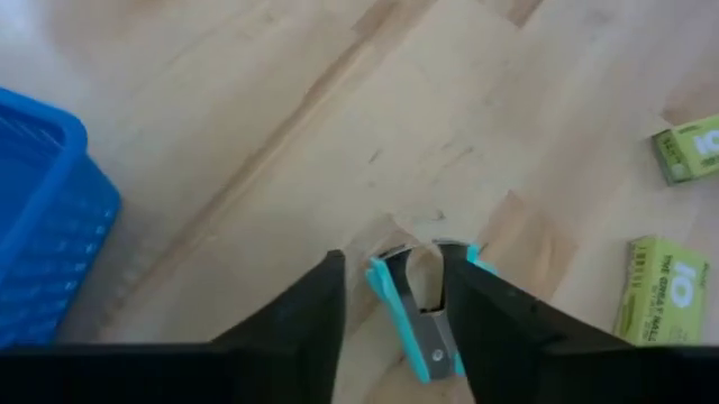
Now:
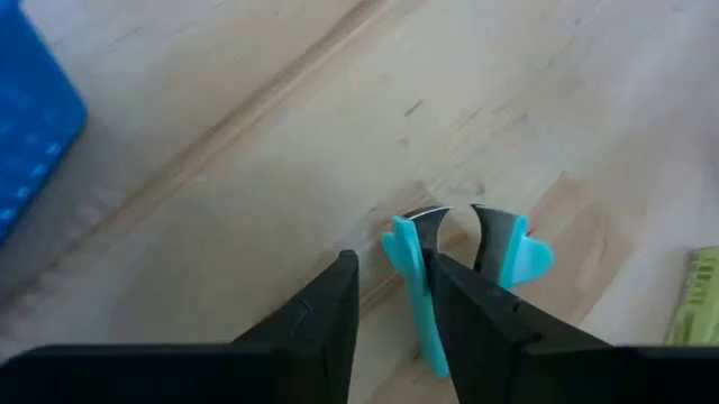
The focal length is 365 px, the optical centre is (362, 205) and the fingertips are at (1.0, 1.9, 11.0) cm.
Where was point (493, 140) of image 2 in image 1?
[445, 171]
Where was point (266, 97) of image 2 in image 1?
[257, 163]
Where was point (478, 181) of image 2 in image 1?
[436, 207]
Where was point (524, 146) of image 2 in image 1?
[472, 173]
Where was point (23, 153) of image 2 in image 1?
[79, 238]
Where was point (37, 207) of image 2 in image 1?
[92, 275]
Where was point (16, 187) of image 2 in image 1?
[75, 264]
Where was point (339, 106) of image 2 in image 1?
[316, 161]
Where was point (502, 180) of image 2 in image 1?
[457, 203]
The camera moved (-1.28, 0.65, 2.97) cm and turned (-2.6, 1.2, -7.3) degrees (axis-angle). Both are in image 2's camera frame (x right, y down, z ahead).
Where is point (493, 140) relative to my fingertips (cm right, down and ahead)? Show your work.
Same point in image 1: (445, 171)
Lens distortion: small
Without the rotation = (445, 171) rotated by (2.6, -1.2, 7.3) degrees = (442, 165)
Disparity in x = 442 - 493 = -51 px
Pixels from centre = 442 - 362 = 80 px
Depth = (focal length · move right - pixels from centre · move ahead) / disparity = (365 · (-1.28) - 80 · 2.97) / (-51) = (-467.2 - 237.6) / (-51) = -704.8 / (-51) = 13.8 cm
Right of the camera = (x - centre x) · depth / focal length = (493 - 362) · 13.8 / 365 = 5.0 cm
Down from the camera = (y - centre y) · depth / focal length = (140 - 205) · 13.8 / 365 = -2.5 cm
Offset = (right, down, depth) - fingertips = (5.0, -2.5, 13.8) - (1.0, 1.9, 11.0) = (4.0, -4.4, 2.8) cm
Between the fingers? no
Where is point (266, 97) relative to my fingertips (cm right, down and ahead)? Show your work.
Same point in image 1: (257, 163)
Lens distortion: small
Without the rotation = (257, 163) rotated by (2.6, -1.2, 7.3) degrees = (255, 132)
Disparity in y = 132 - 97 = 35 px
Pixels from centre = 132 - 205 = -73 px
Depth = (focal length · move down - pixels from centre · move ahead) / disparity = (365 · 0.65 - (-73) · 2.97) / 35 = (237.25 - (-216.81)) / 35 = 454.06 / 35 = 13.0 cm
Right of the camera = (x - centre x) · depth / focal length = (266 - 362) · 13.0 / 365 = -3.4 cm
Down from the camera = (y - centre y) · depth / focal length = (97 - 205) · 13.0 / 365 = -3.8 cm
Offset = (right, down, depth) - fingertips = (-3.4, -3.8, 13.0) - (1.0, 1.9, 11.0) = (-4.4, -5.7, 2.0) cm
Between the fingers? no
